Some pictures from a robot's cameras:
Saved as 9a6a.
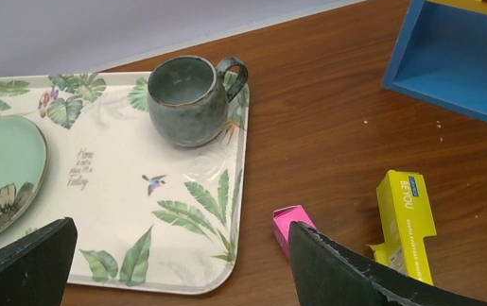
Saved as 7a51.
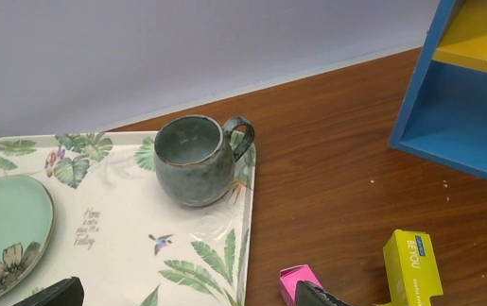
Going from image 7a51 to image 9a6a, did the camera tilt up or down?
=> down
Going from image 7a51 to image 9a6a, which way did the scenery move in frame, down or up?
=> up
